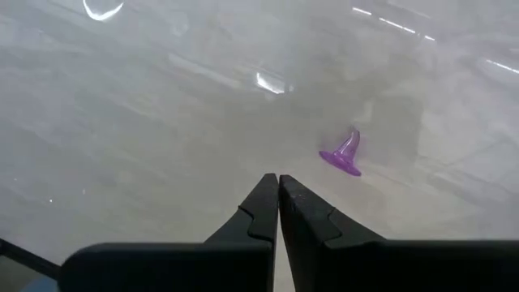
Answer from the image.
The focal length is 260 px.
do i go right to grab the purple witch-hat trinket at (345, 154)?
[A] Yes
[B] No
A
